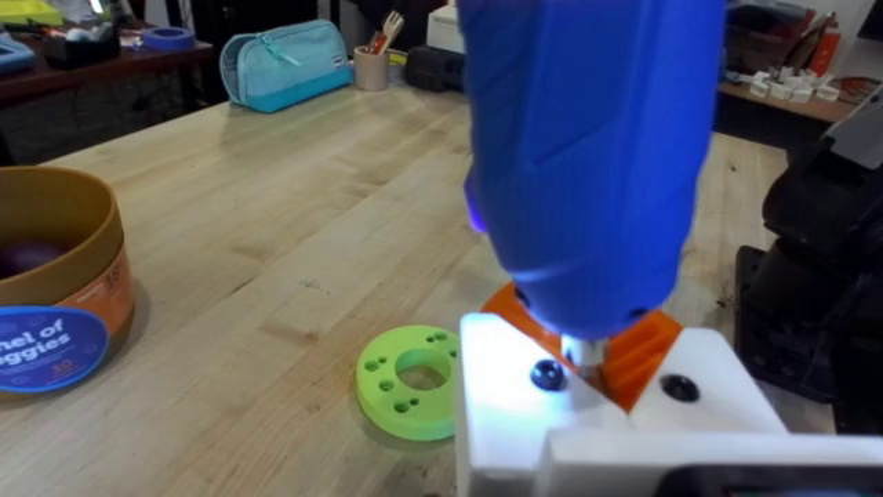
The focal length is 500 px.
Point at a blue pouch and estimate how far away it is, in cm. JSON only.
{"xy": [287, 62], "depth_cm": 74.2}
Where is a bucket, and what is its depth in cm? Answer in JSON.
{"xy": [57, 298], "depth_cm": 28.5}
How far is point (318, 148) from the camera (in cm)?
65.3
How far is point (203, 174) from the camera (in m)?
0.57
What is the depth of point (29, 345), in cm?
28.4
